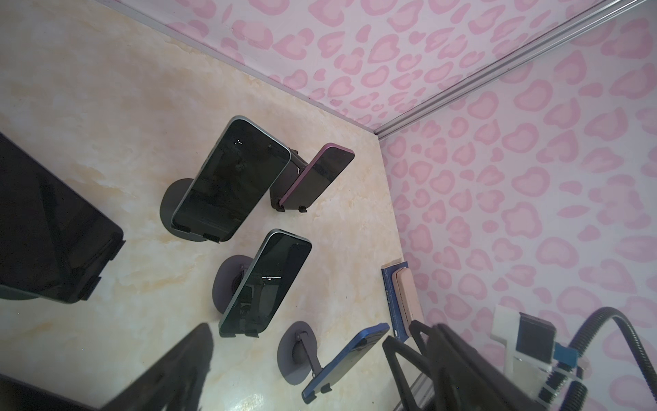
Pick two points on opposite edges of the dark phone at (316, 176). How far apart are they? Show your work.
True size ≈ 14.8 cm
Endpoints: (289, 209), (343, 146)
Size in pixels = √((343 - 289)² + (209 - 146)²) = 83 px
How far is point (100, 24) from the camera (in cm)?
29.7
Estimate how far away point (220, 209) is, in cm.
26.7
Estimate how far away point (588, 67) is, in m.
0.52
